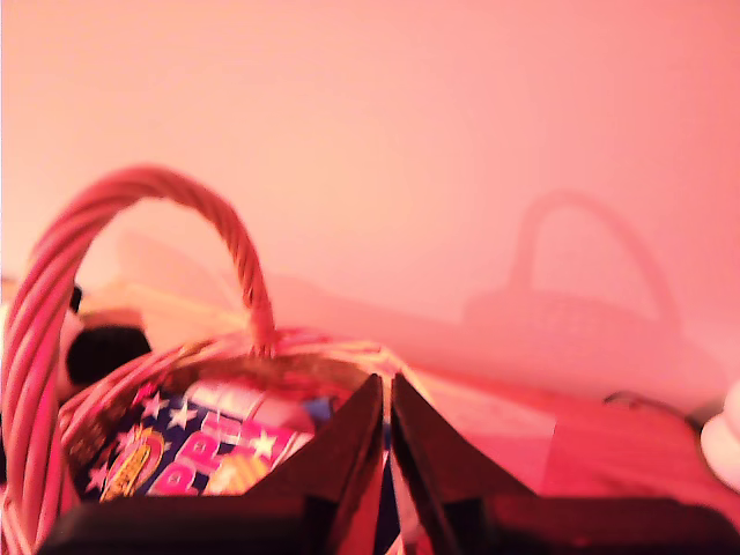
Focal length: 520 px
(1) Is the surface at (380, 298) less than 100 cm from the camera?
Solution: Yes
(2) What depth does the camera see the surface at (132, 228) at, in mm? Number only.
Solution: 664
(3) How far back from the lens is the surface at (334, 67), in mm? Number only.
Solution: 448
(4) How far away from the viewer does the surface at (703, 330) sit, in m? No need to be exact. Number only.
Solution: 0.49
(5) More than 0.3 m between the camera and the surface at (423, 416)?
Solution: No
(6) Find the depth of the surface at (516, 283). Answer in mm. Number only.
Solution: 525
